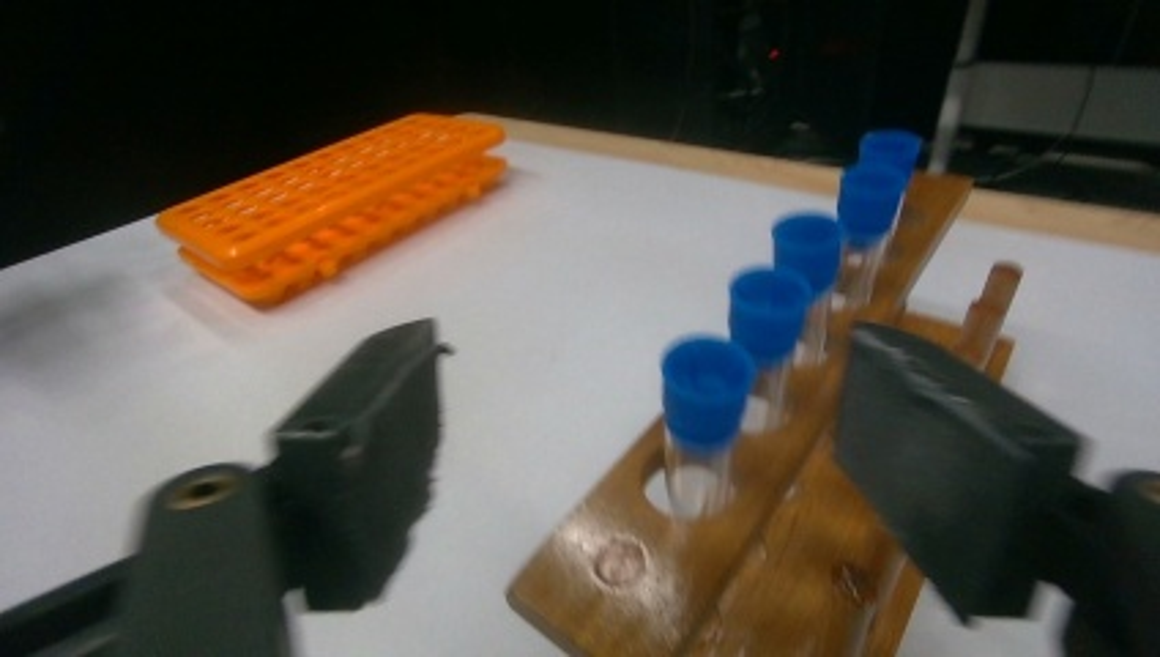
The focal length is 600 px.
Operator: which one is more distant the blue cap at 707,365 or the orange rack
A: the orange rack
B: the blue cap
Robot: A
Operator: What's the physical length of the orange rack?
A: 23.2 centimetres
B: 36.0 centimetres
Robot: A
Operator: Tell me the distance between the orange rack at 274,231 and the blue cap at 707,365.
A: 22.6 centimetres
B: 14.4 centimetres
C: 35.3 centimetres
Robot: C
